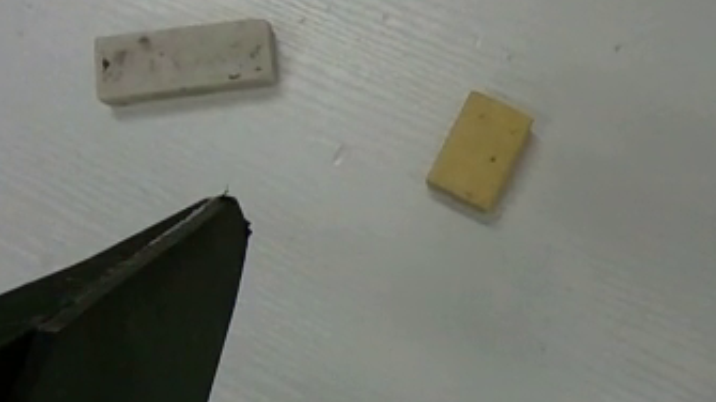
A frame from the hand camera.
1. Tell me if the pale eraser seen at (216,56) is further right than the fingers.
No
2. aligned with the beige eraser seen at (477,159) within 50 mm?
No
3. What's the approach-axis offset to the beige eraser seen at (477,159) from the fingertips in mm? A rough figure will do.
73 mm
